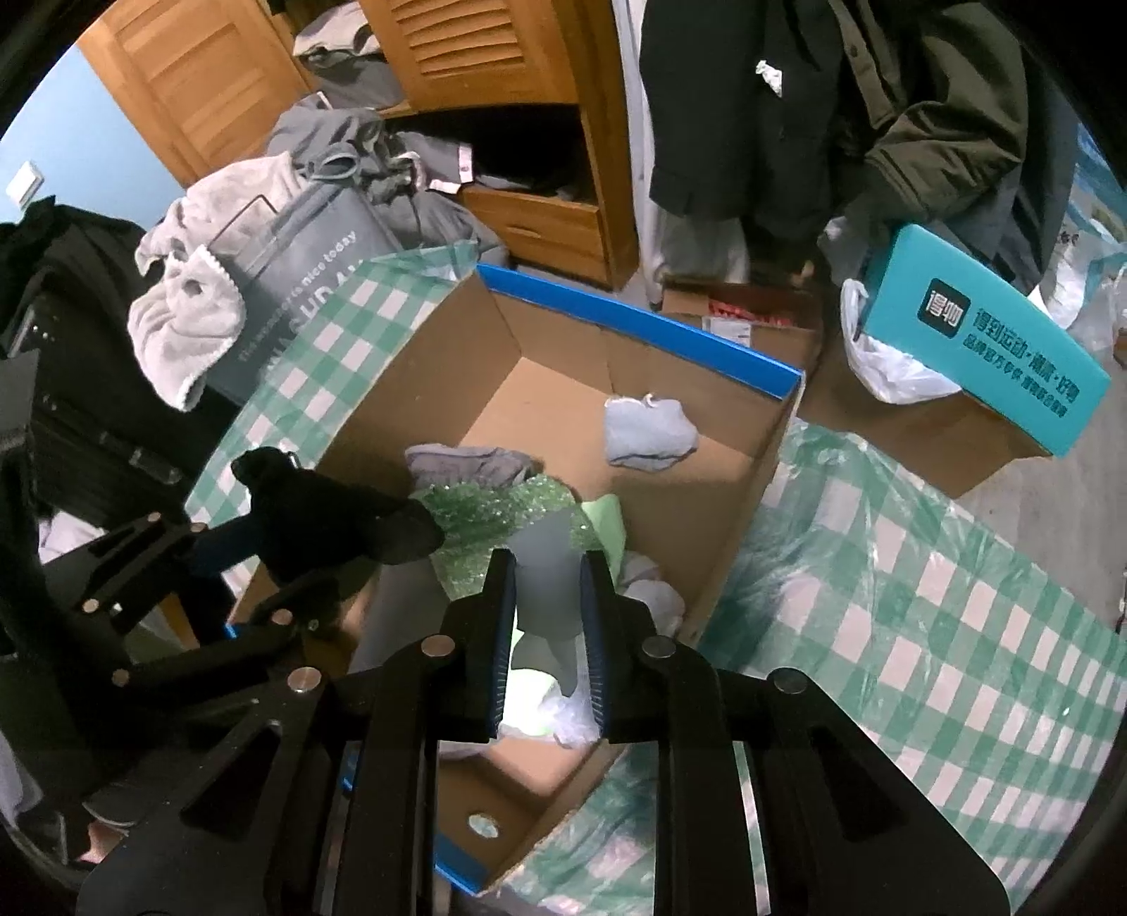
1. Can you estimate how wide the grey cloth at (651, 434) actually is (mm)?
Approx. 62 mm
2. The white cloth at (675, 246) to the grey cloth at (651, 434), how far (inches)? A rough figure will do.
Approx. 20 in
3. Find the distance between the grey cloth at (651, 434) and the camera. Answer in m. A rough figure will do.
Approx. 0.27 m
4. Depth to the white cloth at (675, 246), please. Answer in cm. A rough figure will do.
Approx. 62 cm
